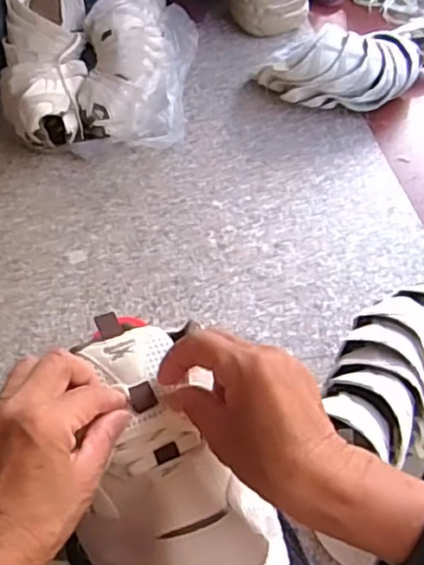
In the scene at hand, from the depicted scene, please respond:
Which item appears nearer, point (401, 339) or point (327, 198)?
point (401, 339)

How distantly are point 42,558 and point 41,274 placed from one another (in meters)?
0.808

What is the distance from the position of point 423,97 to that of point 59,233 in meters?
0.891

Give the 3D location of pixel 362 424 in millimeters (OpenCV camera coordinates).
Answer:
(187, 176, 784)

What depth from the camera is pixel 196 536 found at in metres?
0.345

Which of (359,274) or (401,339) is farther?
(359,274)

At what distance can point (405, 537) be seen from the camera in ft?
1.032

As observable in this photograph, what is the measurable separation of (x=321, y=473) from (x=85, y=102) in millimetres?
1045

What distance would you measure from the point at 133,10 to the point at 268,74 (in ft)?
1.037

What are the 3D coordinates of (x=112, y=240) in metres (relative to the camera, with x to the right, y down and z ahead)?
(-0.181, -0.077, 1.114)

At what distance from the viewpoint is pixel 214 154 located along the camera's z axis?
125.4cm

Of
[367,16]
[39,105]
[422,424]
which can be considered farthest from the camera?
[367,16]

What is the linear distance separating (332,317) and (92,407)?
72.0cm

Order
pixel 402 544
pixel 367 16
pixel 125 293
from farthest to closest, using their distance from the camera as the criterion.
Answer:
pixel 367 16
pixel 125 293
pixel 402 544

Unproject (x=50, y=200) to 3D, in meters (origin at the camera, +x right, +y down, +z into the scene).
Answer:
(-0.311, -0.159, 1.171)

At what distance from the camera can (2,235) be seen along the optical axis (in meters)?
1.122

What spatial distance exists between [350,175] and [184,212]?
13.39 inches

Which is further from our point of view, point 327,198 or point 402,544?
point 327,198

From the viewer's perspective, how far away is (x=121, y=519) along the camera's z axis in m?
0.389

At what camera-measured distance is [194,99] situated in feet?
4.442

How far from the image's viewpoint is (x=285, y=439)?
326 millimetres

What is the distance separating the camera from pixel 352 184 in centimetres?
121.0
